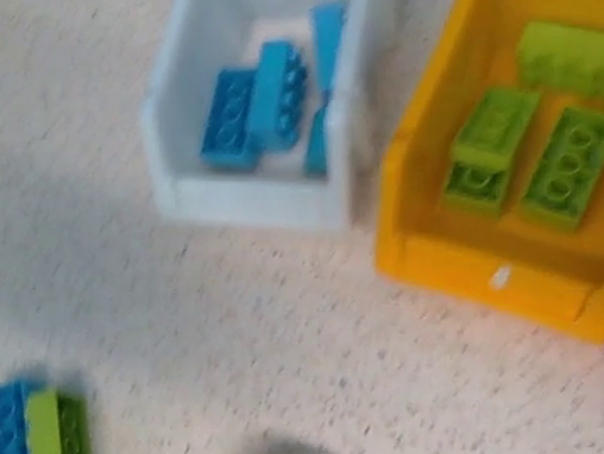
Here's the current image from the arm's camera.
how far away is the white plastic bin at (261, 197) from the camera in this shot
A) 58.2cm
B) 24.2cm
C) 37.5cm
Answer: C)
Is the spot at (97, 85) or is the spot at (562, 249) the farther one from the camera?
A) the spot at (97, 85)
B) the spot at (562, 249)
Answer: A)
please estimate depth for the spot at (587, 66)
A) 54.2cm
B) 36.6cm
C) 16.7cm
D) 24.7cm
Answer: B)
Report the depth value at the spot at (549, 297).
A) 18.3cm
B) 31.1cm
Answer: B)
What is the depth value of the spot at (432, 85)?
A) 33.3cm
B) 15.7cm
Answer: A)
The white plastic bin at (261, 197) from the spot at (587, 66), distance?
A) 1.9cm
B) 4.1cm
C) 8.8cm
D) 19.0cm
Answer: D)
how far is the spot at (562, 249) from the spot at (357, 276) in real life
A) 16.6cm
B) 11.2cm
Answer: B)
